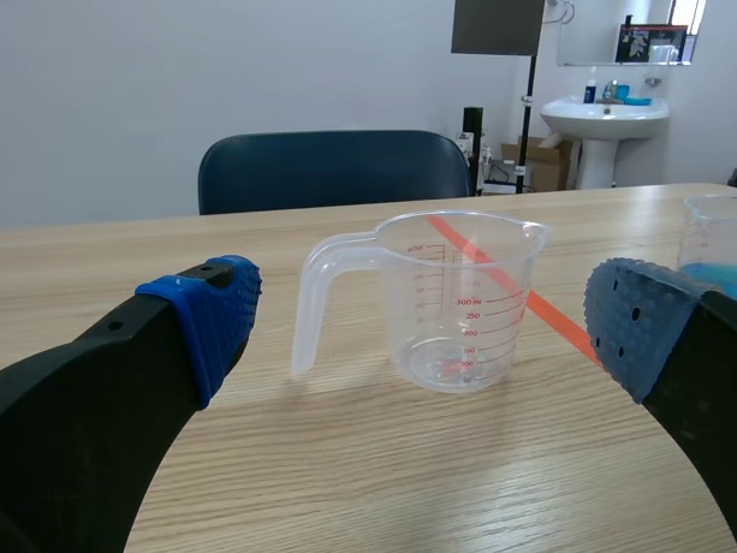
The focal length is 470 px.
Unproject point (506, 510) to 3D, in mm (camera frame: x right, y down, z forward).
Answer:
(59, 100, 198)

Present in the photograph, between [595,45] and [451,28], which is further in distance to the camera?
[595,45]

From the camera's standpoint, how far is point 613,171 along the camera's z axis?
196.7 cm

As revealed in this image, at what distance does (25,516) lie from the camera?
6.1cm

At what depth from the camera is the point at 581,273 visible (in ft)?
1.42

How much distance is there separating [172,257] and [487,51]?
1117mm

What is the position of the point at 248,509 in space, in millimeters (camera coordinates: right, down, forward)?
(-51, 99, 199)

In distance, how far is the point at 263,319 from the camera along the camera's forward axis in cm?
35.3

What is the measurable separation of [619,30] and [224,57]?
1.61 m

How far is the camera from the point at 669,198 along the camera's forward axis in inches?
27.14

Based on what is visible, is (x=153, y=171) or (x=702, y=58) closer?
(x=153, y=171)

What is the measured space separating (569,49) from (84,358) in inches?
84.30

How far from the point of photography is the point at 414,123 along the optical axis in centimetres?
141.2

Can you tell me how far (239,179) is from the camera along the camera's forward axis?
730 mm

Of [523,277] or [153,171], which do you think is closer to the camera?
[523,277]

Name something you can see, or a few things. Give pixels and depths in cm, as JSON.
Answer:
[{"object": "plate", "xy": [499, 21], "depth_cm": 123.4}]

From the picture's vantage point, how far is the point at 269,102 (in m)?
1.15

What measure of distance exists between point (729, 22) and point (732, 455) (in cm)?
236.5
